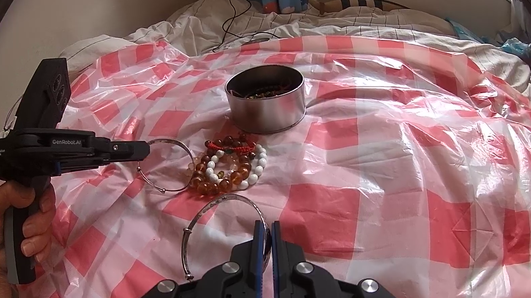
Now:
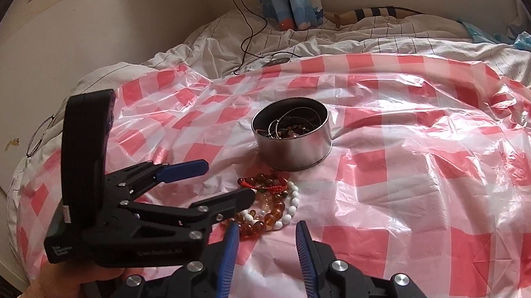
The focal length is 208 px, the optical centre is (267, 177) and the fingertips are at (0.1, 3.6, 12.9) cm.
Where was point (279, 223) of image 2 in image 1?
[245, 182]
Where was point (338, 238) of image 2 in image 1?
[305, 196]
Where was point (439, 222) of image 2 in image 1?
[413, 184]
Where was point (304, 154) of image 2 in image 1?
[275, 118]
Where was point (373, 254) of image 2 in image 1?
[343, 213]
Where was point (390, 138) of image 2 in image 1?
[363, 108]
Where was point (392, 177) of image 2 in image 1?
[363, 141]
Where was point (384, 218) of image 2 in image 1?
[355, 178]
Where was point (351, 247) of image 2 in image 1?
[319, 205]
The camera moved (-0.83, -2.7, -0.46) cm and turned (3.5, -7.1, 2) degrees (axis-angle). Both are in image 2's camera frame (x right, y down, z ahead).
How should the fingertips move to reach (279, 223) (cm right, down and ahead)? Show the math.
In image 1: (245, 182)
Lens distortion: small
With the camera's turn undone = (245, 182) rotated by (-3.5, 7.1, -2) degrees = (271, 195)
Shift in y = 195 − 223 = -28 px
Pixels from centre = 195 − 177 = 18 px
Depth = (focal length × move down − pixels from centre × move ahead) / shift = (208 × (-2.7) − 18 × (-0.46)) / (-28) = (-561.6 − (-8.28)) / (-28) = -553.32 / (-28) = 19.8 cm
Right of the camera = (x − centre x) × depth / focal length = (279 − 267) × 19.8 / 208 = 1.1 cm
Down from the camera = (y − centre y) × depth / focal length = (223 − 177) × 19.8 / 208 = 4.4 cm
Offset = (right, down, depth) − fingertips = (1.1, 4.4, 19.8) − (0.1, 3.6, 12.9) = (1.0, 0.8, 6.9) cm
Between the fingers? no
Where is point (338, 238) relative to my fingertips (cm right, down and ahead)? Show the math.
In image 1: (305, 196)
Lens distortion: too large to triangulate
Depth ≈ 15.8 cm
Right of the camera ≈ 5.8 cm
Down from the camera ≈ 5.0 cm
Offset = (right, down, depth) − fingertips = (5.8, 5.0, 15.8) − (0.1, 3.6, 12.9) = (5.7, 1.4, 2.9) cm
Between the fingers? no
